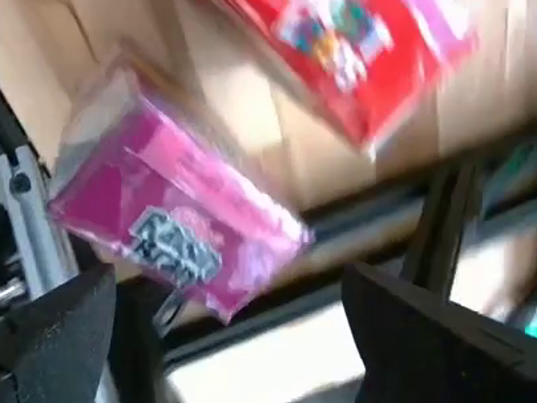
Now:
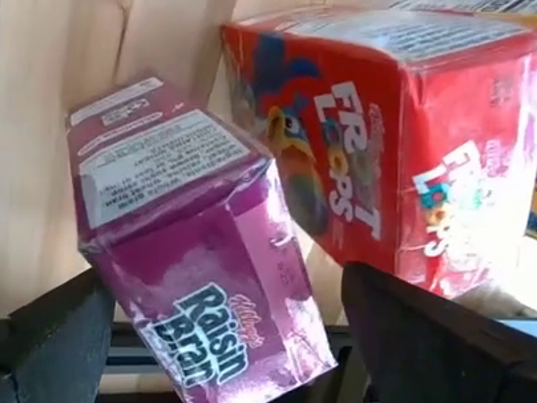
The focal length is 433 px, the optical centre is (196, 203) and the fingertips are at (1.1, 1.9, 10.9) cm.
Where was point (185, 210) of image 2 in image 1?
[103, 164]
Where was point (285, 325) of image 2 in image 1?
[235, 218]
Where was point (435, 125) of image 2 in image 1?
out of view
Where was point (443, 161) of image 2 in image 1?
out of view
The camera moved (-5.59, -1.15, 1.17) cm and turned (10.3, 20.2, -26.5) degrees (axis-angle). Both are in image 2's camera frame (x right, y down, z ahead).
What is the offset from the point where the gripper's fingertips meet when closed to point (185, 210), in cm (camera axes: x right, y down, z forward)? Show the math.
Same point in image 1: (103, 164)
Lens distortion: small
Without the rotation = (103, 164) rotated by (-10.3, -20.2, 26.5) degrees = (-56, 159)
Disparity in x = -56 - 185 = -241 px
Pixels from centre = -56 - 196 = -252 px
Depth = (focal length × move right - pixels from centre × move ahead) / disparity = (433 × (-5.59) - (-252) × 1.17) / (-241) = (-2420.47 - (-294.84)) / (-241) = -2125.63 / (-241) = 8.8 cm
Right of the camera = (x - centre x) × depth / focal length = (185 - 196) × 8.8 / 433 = -0.2 cm
Down from the camera = (y - centre y) × depth / focal length = (210 - 203) × 8.8 / 433 = 0.1 cm
Offset = (right, down, depth) - fingertips = (-0.2, 0.1, 8.8) - (1.1, 1.9, 10.9) = (-1.3, -1.8, -2.1) cm
Would the fingertips close on that exact spot? no
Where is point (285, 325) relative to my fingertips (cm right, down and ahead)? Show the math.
Same point in image 1: (235, 218)
Lens distortion: small
Without the rotation = (235, 218) rotated by (-10.3, -20.2, 26.5) degrees = (53, 278)
Disparity in x = 53 - 285 = -232 px
Pixels from centre = 53 - 196 = -143 px
Depth = (focal length × move right - pixels from centre × move ahead) / disparity = (433 × (-5.59) - (-143) × 1.17) / (-232) = (-2420.47 - (-167.31)) / (-232) = -2253.16 / (-232) = 9.7 cm
Right of the camera = (x - centre x) × depth / focal length = (285 - 196) × 9.7 / 433 = 2.0 cm
Down from the camera = (y - centre y) × depth / focal length = (325 - 203) × 9.7 / 433 = 2.7 cm
Offset = (right, down, depth) - fingertips = (2.0, 2.7, 9.7) - (1.1, 1.9, 10.9) = (0.9, 0.8, -1.2) cm
Would the fingertips close on that exact spot? yes
